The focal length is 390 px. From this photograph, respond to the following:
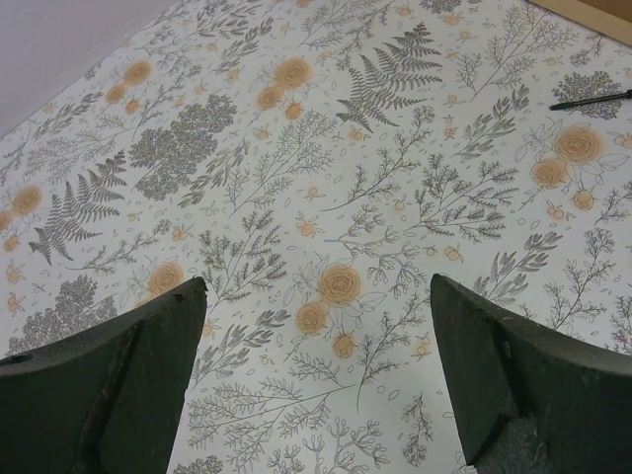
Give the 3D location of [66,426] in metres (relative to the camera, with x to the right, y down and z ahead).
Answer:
(-0.045, 0.033, 0.068)

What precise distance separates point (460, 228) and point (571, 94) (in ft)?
0.595

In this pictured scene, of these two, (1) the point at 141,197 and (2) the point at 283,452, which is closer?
(2) the point at 283,452

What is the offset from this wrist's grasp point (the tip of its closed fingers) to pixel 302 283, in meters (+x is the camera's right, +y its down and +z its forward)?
(-0.016, 0.024, 0.221)

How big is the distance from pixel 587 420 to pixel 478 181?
336 mm

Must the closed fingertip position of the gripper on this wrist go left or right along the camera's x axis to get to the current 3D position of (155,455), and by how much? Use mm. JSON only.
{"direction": "left", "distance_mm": 43}

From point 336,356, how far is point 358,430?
0.201 feet

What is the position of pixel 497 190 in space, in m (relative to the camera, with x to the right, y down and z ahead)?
(0.165, -0.045, 0.363)

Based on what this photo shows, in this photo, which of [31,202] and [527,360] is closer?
[527,360]

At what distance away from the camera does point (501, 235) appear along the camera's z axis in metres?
0.348

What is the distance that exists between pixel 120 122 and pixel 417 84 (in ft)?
1.205

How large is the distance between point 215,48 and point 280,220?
26.9 centimetres

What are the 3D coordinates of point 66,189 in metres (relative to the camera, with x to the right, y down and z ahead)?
(-0.313, -0.060, 0.470)

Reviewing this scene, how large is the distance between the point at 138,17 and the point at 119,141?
0.204m

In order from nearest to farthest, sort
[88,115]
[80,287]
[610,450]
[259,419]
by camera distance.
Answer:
[610,450] → [259,419] → [80,287] → [88,115]

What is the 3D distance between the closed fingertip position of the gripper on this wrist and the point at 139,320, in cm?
6.8

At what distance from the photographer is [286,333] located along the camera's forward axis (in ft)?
1.171

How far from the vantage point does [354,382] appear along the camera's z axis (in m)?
0.331

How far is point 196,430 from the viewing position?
1.127 ft

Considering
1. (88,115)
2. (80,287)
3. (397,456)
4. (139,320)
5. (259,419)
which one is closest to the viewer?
(139,320)

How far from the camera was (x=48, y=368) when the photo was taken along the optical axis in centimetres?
6.6

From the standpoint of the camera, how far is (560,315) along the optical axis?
317 millimetres

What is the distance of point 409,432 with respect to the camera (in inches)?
12.21

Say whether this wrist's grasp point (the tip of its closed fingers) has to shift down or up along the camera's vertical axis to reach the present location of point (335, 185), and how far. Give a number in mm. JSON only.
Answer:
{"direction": "up", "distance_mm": 74}

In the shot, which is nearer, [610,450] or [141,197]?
[610,450]

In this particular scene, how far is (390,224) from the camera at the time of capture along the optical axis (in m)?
0.373

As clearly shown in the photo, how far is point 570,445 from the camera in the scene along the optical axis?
68mm
